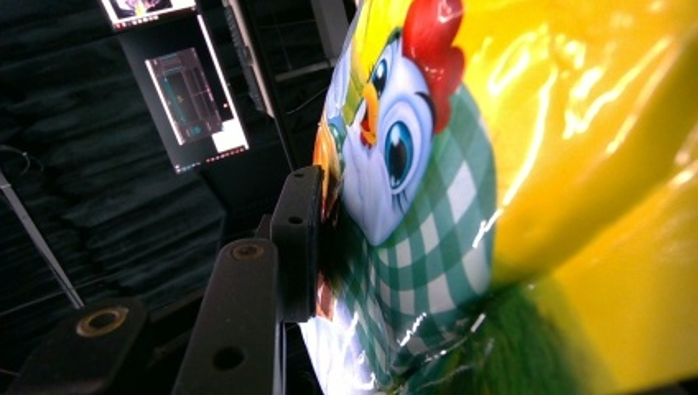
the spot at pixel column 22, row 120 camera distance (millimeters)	1859
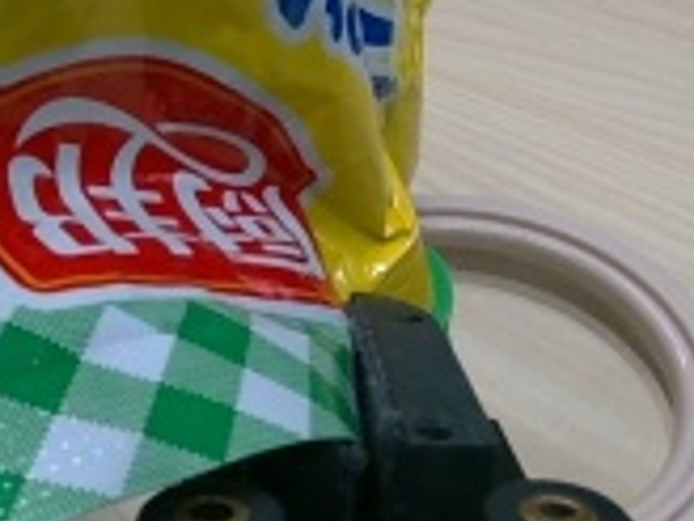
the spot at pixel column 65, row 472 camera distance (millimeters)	69
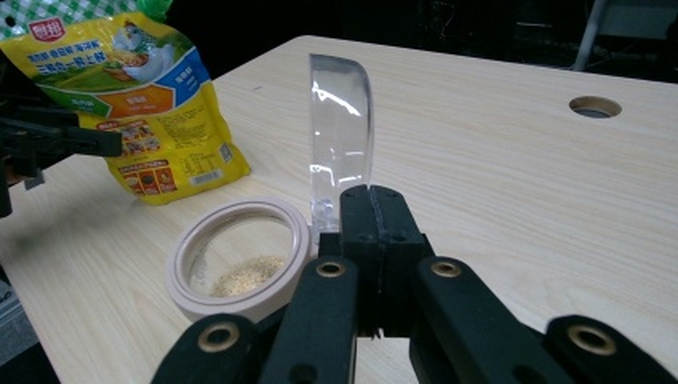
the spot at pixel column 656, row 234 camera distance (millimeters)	261
